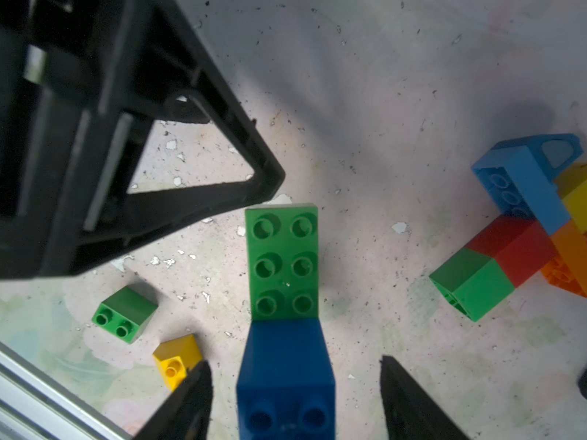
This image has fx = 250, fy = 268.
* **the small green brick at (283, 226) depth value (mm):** 107
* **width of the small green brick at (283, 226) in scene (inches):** 1.2
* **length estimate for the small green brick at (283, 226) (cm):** 4.8
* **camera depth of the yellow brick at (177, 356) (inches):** 7.6
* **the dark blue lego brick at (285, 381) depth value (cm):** 8.0
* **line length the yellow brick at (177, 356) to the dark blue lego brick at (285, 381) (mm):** 151
